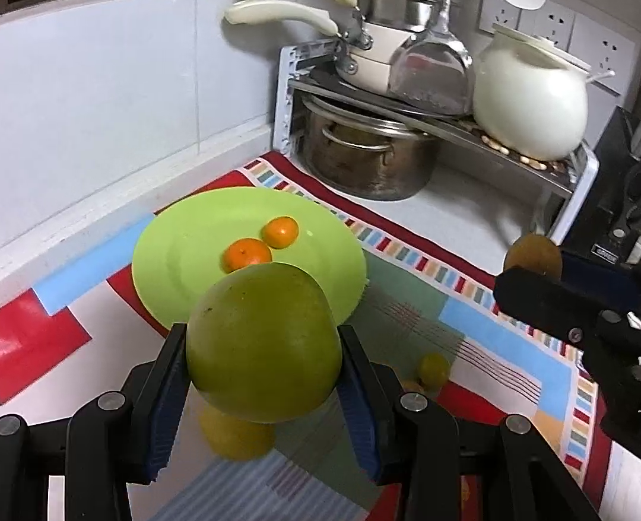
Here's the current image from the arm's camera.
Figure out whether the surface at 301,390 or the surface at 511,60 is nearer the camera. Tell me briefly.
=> The surface at 301,390.
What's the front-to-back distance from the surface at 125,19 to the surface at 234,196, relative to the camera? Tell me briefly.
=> By about 7 in.
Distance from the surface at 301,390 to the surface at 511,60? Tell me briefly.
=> roughly 15 in
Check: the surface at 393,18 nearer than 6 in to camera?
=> No
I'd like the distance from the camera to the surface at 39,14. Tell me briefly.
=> Around 6 in.
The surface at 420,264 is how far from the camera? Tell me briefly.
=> Roughly 16 in from the viewpoint.
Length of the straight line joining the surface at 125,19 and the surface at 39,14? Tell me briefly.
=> Close to 3 in.
